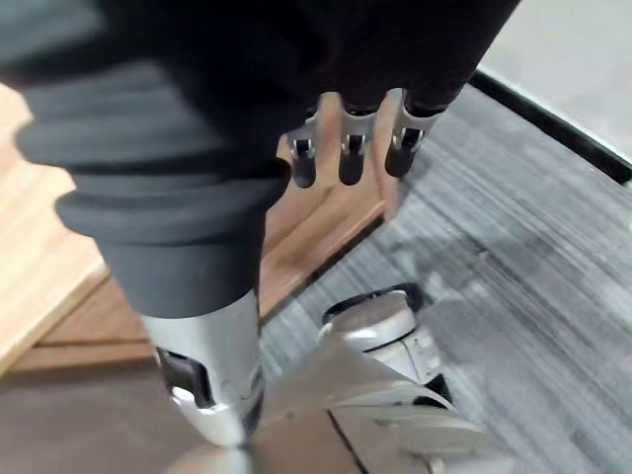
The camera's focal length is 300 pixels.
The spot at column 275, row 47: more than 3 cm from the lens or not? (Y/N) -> Y
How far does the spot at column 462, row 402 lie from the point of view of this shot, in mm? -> 589 mm
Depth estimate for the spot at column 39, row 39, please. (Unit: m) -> 0.034 m
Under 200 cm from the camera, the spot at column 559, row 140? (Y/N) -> Y
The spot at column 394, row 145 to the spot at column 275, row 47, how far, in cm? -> 12.3 cm
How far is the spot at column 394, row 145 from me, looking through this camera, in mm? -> 154 mm
